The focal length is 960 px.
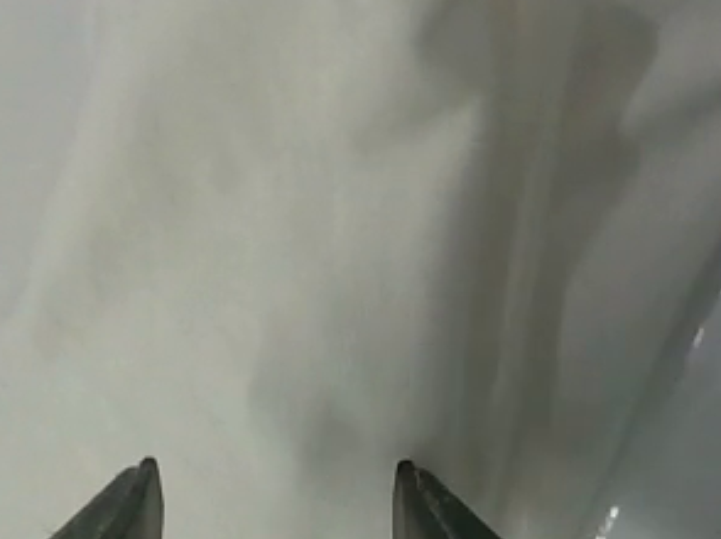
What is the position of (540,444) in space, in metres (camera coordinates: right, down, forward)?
(0.030, 0.029, 0.161)

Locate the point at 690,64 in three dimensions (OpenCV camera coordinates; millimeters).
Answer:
(46, -28, 141)

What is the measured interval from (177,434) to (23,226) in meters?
0.073

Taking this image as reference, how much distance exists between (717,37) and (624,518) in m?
0.072

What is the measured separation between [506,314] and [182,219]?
55mm

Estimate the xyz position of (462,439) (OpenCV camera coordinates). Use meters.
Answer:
(0.016, 0.027, 0.150)

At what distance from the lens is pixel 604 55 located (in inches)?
5.59

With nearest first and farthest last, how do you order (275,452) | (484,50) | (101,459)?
(484,50) → (275,452) → (101,459)

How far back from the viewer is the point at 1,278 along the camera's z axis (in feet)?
0.742

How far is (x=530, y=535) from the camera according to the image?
16.3 cm

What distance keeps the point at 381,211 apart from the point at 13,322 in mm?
103

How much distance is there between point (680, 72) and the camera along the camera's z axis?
142 millimetres

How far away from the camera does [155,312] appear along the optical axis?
0.173 metres

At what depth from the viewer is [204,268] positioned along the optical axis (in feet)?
0.530

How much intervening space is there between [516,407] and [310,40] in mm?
69

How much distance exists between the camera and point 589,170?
148 mm

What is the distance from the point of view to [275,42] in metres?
0.130

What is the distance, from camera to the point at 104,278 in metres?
0.176

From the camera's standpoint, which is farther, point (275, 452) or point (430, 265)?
point (275, 452)

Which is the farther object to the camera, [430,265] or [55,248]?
[55,248]

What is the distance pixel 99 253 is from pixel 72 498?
0.201 ft

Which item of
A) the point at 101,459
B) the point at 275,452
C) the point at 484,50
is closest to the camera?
the point at 484,50
